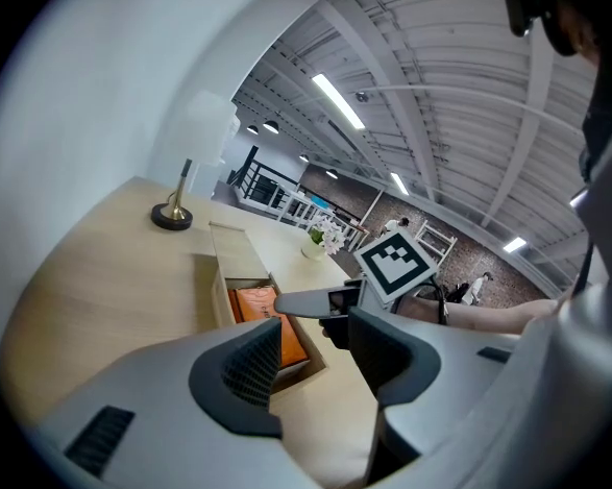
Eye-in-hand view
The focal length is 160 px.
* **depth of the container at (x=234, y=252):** 0.35 metres.
